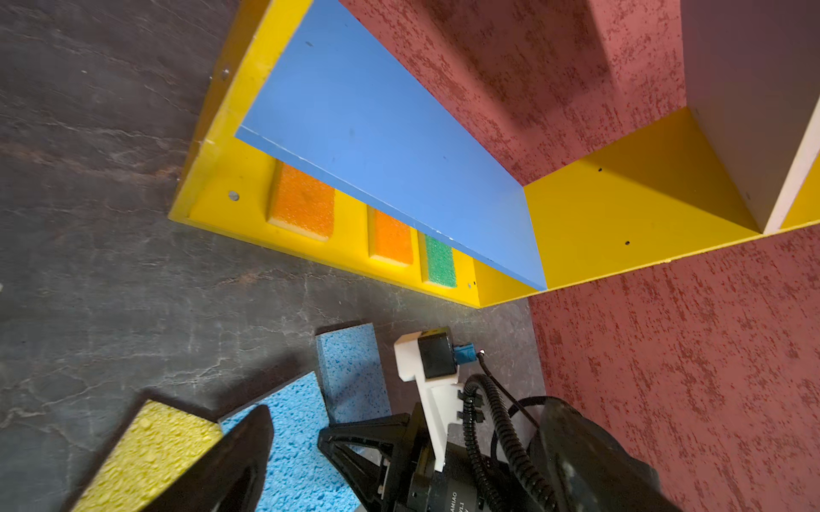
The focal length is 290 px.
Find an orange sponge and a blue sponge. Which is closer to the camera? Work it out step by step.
Orange sponge: pixel (300, 208), depth ≈ 31.7 cm
Blue sponge: pixel (306, 484), depth ≈ 24.5 cm
Comparison: 24.5 < 31.7
Closer: blue sponge
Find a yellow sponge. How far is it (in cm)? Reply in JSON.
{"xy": [166, 440], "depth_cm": 20.0}
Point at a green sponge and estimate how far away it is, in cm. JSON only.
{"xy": [437, 254], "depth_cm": 48.6}
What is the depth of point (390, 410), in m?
0.345
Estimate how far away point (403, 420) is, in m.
0.250
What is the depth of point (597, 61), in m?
0.491
